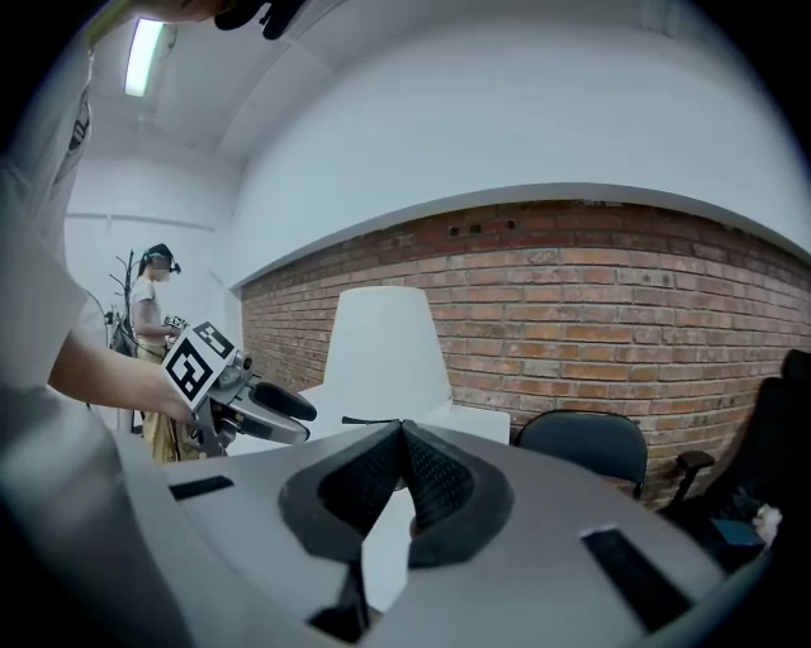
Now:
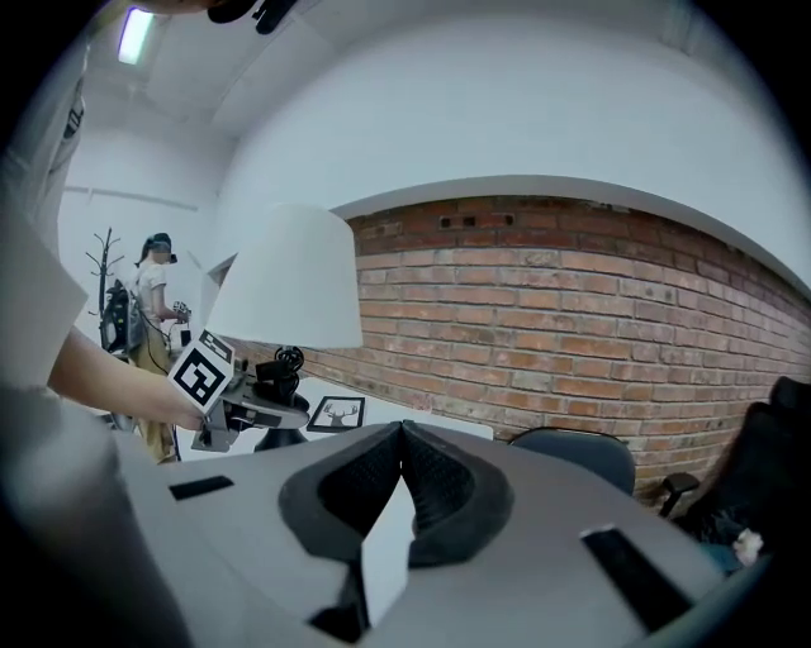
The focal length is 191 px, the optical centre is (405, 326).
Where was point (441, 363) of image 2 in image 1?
[459, 358]
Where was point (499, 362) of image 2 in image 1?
[511, 353]
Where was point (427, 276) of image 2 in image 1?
[441, 280]
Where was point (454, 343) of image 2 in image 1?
[469, 339]
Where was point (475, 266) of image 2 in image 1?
[484, 268]
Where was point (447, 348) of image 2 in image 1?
[464, 344]
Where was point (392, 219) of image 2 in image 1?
[405, 231]
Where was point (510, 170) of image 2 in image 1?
[507, 182]
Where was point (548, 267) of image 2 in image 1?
[549, 264]
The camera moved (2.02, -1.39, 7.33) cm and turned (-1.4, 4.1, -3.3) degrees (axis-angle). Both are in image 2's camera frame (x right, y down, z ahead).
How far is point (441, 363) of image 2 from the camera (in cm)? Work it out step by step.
Same point in image 1: (459, 358)
Lens distortion: small
Corrected for the turn = (459, 358) rotated by (1.4, -4.1, 3.3) degrees = (443, 355)
Shift in y = 355 - 363 = -8 px, too small to triangulate
Depth by eye ≈ 59.5 cm
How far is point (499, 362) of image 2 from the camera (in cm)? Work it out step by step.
Same point in image 1: (511, 353)
Lens distortion: too large to triangulate
Depth by eye ≈ 51.9 cm
